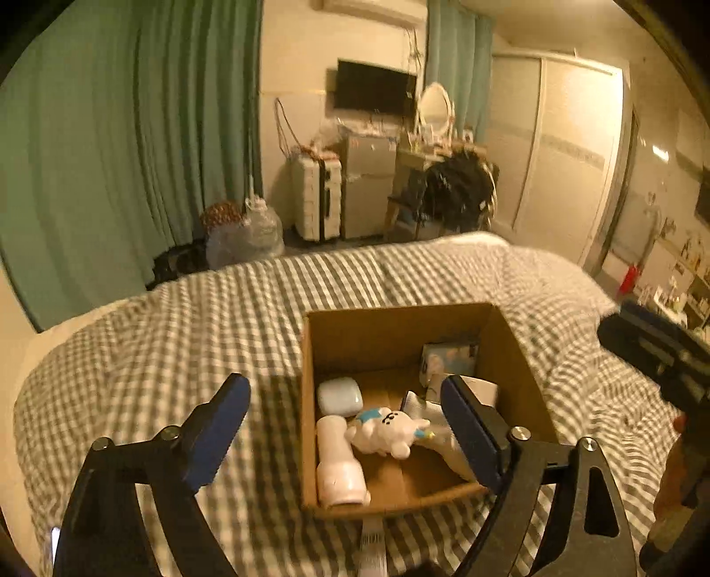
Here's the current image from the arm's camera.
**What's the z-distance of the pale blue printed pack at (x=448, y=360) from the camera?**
Approximately 30.7 centimeters.

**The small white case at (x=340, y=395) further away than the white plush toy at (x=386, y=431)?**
Yes

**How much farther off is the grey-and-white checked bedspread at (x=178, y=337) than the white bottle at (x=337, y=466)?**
About 7.7 centimeters.

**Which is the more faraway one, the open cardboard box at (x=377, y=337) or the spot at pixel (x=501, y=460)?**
The open cardboard box at (x=377, y=337) is further away.

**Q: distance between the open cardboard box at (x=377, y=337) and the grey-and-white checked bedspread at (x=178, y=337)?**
About 24.0 centimeters.

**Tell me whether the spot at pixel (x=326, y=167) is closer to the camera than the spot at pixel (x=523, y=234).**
Yes

